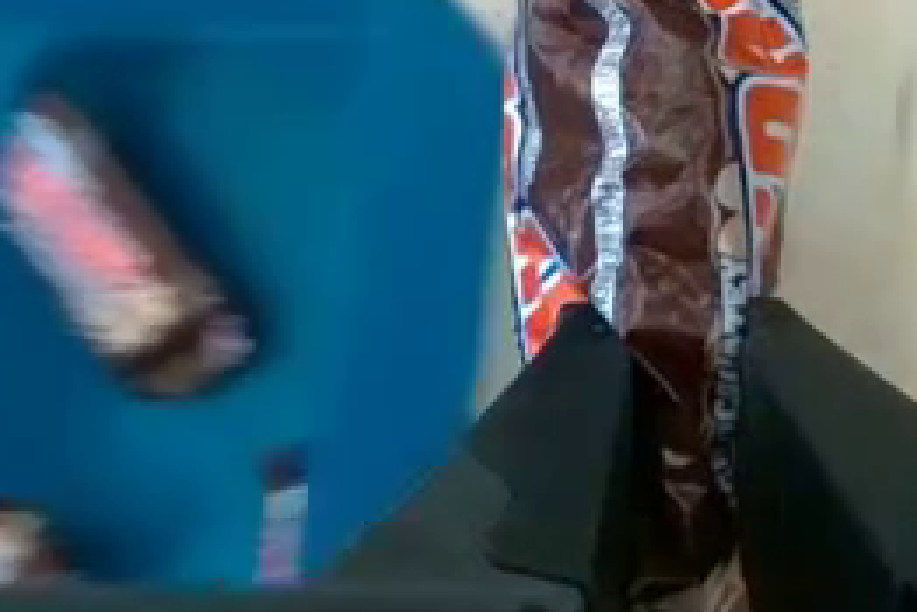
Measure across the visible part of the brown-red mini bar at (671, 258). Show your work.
Physical size ~ 2.6 cm
Edges: (510, 246), (779, 267)
Size in the image = sqrt((779 - 510)**2 + (267 - 246)**2) = 270 px
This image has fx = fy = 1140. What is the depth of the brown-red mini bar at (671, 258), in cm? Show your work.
Depth = focal length * physical size / size in the image = 1140 * 2.6 / 270 = 11.0 cm
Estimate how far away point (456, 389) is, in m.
0.240
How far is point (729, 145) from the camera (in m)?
0.104
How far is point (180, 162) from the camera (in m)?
0.298
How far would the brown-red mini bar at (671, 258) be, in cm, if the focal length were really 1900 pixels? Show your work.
Depth = focal length * physical size / size in the image = 1900 * 2.6 / 270 = 18.3 cm
